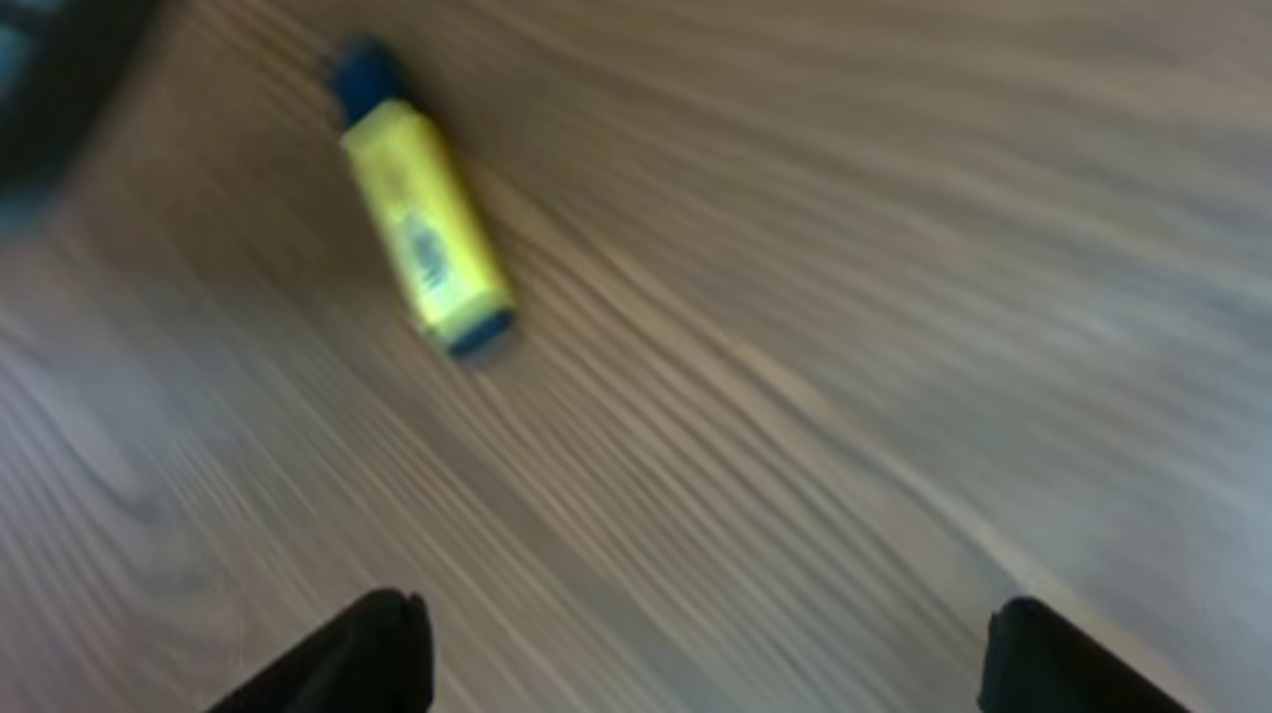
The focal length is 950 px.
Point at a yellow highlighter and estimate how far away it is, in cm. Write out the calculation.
Pixel: (419, 208)
Edge pixels: (371, 216), (457, 179)
Apparent size = sqrt((457 - 371)^2 + (216 - 179)^2) = 94 px
Physical size ≈ 2.9 cm
Depth = focal length * physical size / apparent size = 950 * 2.9 / 94 = 29.3 cm
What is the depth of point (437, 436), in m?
0.283
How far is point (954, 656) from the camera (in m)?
0.216
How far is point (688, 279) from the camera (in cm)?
26.2
